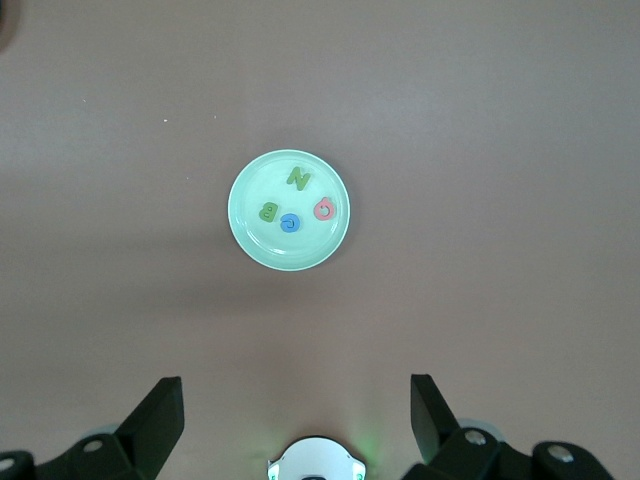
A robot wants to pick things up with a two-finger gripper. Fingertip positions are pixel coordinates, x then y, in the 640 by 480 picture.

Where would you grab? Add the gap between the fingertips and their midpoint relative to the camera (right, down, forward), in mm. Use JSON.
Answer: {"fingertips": [[288, 245], [290, 273]], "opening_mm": 49, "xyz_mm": [-56, 31, 665]}

